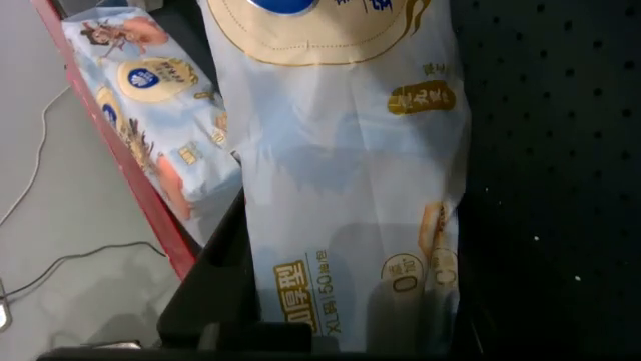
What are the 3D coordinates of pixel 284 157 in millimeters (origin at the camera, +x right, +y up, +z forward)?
(-8, 5, 76)

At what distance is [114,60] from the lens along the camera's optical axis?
27.3 centimetres

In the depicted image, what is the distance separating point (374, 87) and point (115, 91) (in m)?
0.253

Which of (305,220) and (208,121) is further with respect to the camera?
(208,121)

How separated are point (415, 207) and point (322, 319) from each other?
1.39 inches

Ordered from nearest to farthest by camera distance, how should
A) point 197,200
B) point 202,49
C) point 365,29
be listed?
point 365,29
point 197,200
point 202,49

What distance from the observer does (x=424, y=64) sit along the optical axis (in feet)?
0.259

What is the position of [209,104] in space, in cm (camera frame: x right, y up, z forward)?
(-8.3, 5.8, 25.5)

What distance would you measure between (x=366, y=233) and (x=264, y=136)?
3.3cm

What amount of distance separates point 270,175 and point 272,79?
22 mm

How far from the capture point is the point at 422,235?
80mm

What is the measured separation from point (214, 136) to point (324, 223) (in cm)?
18.2

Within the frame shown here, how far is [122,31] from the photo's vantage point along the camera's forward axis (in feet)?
0.970

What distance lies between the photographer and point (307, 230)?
78mm

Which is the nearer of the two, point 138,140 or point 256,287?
point 256,287

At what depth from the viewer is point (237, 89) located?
3.07 inches

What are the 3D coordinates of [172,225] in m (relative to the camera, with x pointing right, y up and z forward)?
(-0.137, -0.042, 0.314)

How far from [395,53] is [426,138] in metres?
0.021

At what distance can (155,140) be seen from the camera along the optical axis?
9.08 inches

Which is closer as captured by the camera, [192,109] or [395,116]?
[395,116]

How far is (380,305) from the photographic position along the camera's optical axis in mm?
82

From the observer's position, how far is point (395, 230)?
3.11 inches

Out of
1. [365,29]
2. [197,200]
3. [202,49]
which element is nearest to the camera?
[365,29]
